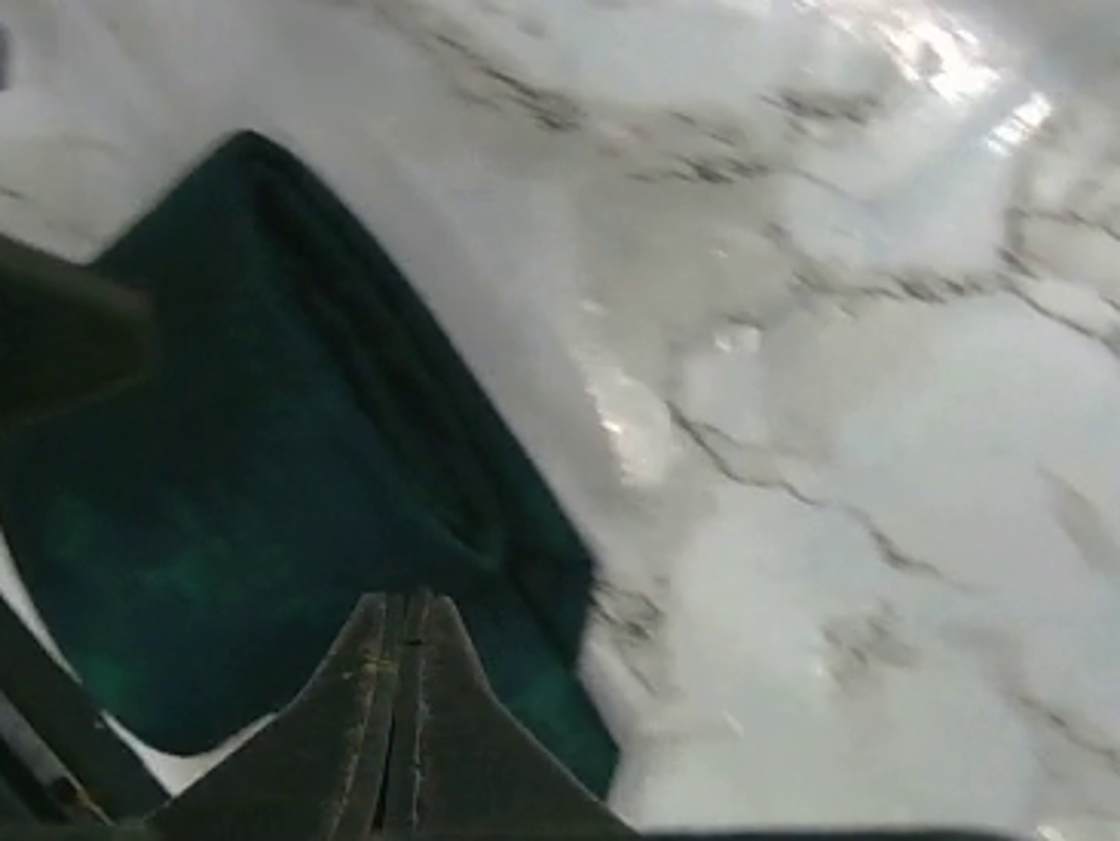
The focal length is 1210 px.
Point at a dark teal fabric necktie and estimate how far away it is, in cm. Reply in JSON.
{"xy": [310, 457], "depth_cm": 18.8}
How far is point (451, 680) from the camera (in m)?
0.111
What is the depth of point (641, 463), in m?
0.224
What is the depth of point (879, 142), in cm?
20.0
